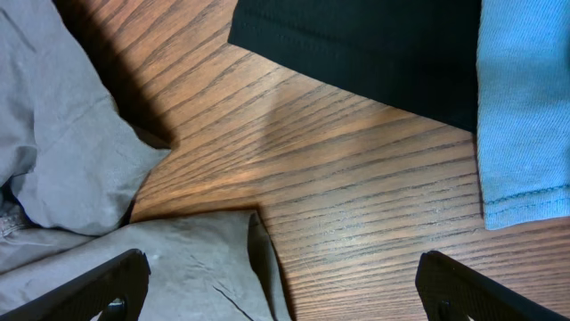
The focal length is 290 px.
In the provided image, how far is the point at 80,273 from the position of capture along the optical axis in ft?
0.77

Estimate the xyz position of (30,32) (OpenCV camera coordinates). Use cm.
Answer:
(-14.8, -7.5, 16.9)

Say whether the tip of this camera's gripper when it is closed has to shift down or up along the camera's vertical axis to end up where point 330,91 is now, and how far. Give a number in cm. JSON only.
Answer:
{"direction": "up", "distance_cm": 6.7}

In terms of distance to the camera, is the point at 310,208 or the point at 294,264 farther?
the point at 294,264

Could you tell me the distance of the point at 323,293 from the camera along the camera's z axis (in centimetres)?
19.2

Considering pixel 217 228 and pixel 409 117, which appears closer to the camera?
pixel 409 117

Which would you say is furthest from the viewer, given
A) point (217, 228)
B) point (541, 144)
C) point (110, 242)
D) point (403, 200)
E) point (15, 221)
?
point (15, 221)

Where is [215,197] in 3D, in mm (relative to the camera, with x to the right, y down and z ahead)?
(-43, 24, 185)

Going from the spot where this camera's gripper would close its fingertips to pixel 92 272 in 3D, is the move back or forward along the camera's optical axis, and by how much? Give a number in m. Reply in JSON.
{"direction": "back", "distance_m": 0.021}

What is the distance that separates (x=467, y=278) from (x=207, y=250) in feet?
0.52

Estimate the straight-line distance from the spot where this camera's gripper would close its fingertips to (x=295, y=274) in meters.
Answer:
0.11

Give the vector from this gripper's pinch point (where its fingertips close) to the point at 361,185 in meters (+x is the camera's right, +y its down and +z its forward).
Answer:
(0.042, -0.021, 0.059)

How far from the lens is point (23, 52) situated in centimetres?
17.6

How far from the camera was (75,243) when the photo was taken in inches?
9.23

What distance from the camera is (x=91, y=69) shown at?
0.16 m

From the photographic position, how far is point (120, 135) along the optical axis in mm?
172

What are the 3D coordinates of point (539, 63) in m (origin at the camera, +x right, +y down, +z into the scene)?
(0.099, -0.037, 0.110)

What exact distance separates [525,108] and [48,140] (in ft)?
0.90

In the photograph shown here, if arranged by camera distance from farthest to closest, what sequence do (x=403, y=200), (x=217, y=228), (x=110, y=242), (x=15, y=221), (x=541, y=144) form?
(x=15, y=221) → (x=110, y=242) → (x=217, y=228) → (x=403, y=200) → (x=541, y=144)

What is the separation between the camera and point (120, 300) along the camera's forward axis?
0.264ft

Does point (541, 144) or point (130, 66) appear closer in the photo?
point (541, 144)

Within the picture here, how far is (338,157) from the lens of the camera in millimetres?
151

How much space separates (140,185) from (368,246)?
15.3 cm

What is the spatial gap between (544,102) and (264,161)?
12.7 centimetres

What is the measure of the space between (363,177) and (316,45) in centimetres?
7.1

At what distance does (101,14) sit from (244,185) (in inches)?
4.86

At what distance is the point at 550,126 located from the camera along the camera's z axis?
0.12 m
